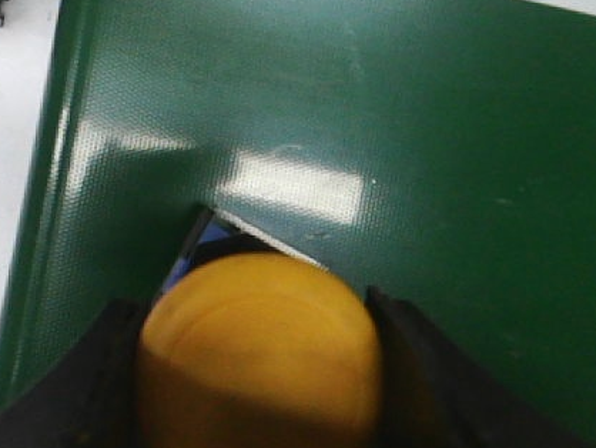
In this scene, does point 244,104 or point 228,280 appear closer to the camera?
point 228,280

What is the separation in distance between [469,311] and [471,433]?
10.3 cm

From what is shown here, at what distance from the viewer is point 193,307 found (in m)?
0.11

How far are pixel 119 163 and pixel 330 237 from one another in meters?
0.06

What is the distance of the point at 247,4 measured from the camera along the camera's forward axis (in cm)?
17.0

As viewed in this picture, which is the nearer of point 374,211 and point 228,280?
point 228,280

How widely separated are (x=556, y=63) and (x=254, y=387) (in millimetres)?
126

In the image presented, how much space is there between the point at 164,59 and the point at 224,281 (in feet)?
0.26

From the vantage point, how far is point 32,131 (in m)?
0.23

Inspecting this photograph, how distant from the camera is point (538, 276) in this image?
0.19m

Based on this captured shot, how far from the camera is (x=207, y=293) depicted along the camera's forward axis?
4.19 inches

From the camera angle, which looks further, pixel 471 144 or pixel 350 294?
pixel 471 144

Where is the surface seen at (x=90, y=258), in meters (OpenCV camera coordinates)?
(-0.050, 0.009, 0.168)

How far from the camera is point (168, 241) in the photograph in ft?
0.56

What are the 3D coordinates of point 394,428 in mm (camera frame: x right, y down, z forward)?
(14, 31, 109)

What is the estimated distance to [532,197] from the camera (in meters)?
0.18

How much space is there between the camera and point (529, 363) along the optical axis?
0.19 m

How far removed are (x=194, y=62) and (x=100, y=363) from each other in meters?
0.09

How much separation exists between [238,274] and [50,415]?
37 millimetres

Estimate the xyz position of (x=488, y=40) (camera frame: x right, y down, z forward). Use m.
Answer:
(0.048, -0.047, 0.180)

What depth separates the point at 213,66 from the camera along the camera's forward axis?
0.557 ft
